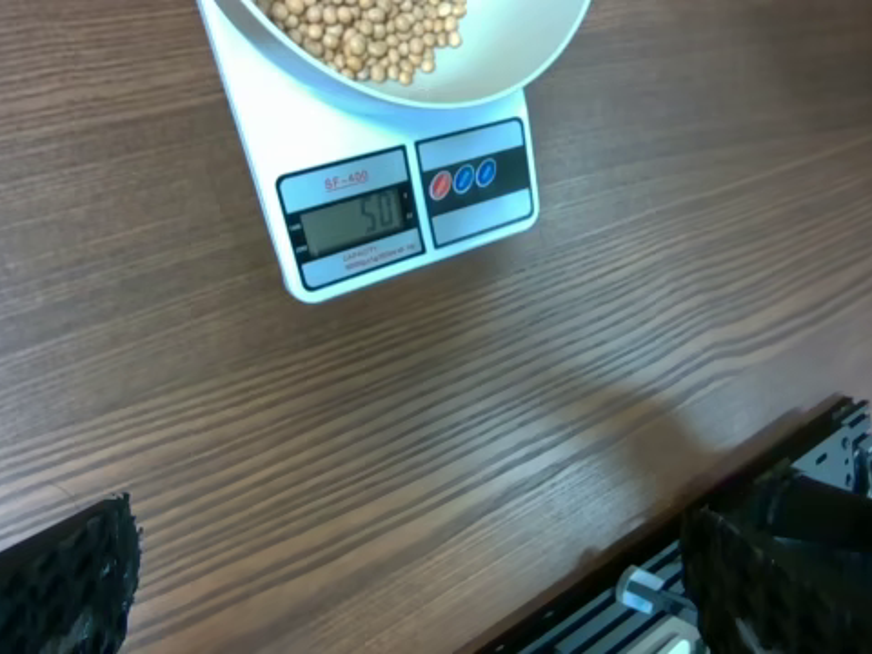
To be in line with the grey display, the fingertips should slide 31 mm left.
To be in line with the scale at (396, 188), the fingertips should slide 13 mm left.
In end-effector coordinates, the vertical delta from the gripper's pointing axis to the scale is 6 mm up.
The gripper's remaining advance to be level with the grey display is 210 mm.
The scale lies ahead of the gripper tips, along the gripper axis, by 222 mm.
